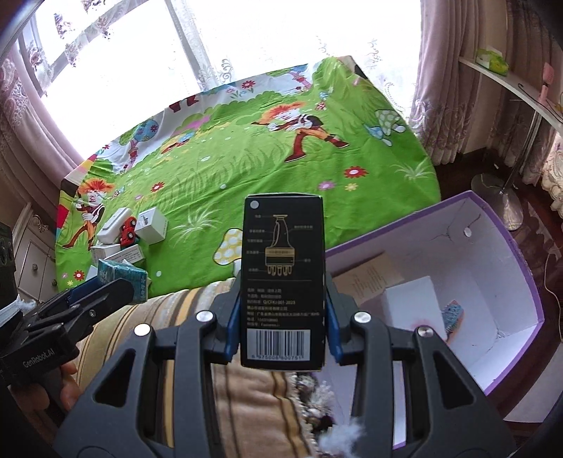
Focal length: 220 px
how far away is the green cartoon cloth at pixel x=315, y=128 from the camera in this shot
Maybe 41.3 centimetres.
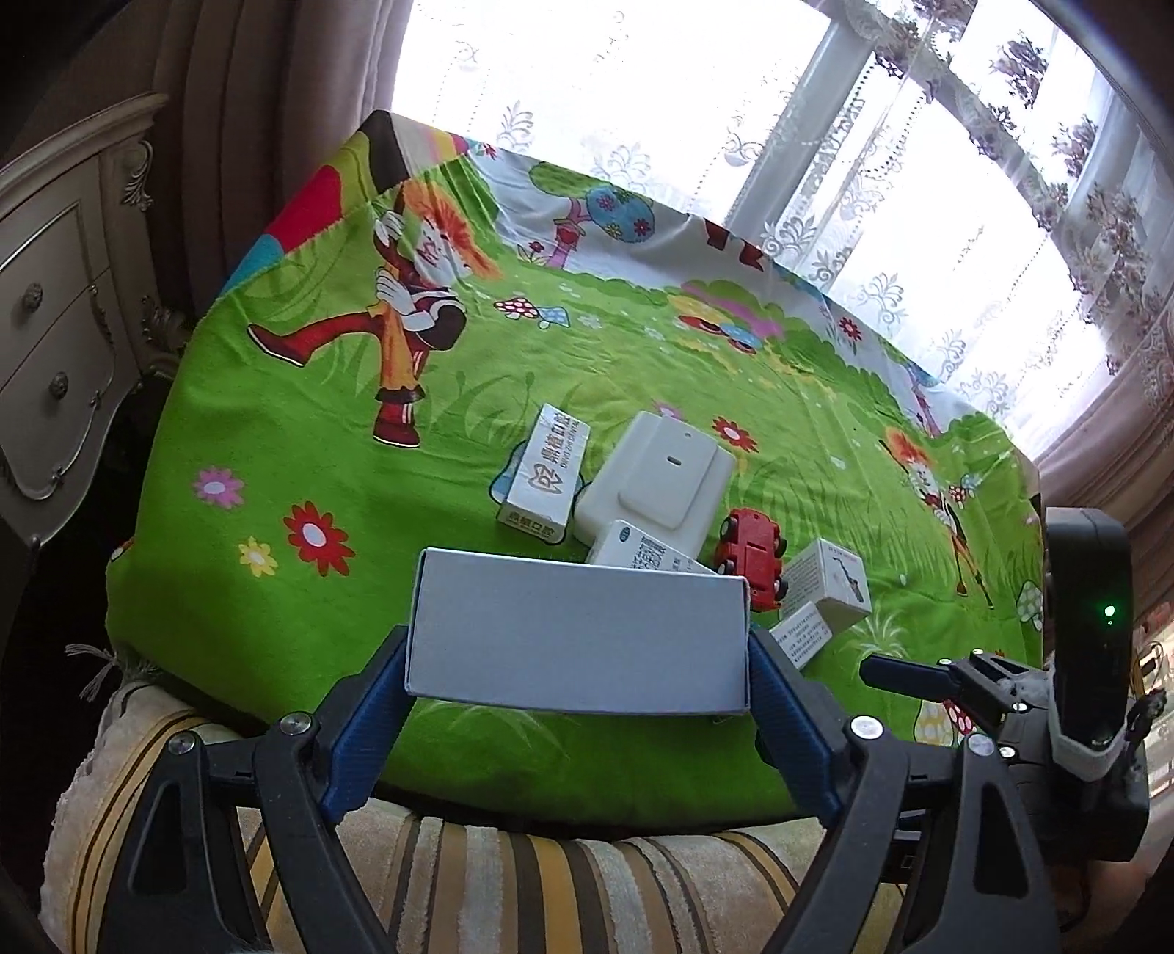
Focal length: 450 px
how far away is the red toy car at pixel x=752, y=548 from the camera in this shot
Maybe 22.1 centimetres.
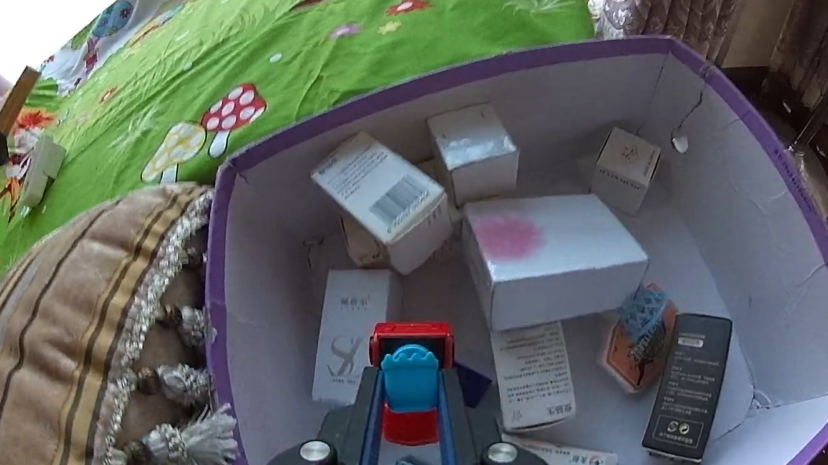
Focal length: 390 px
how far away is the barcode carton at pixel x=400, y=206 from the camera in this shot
Maybe 18.3 centimetres.
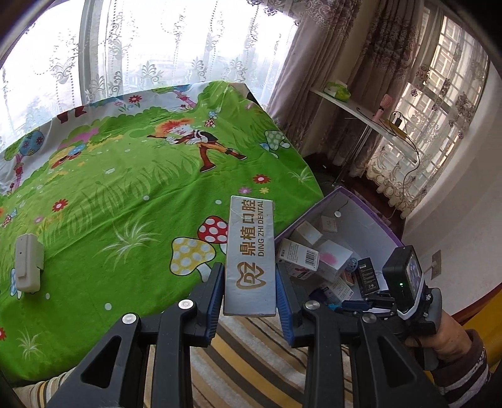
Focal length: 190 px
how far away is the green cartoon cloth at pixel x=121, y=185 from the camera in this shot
Maybe 29.0 centimetres.
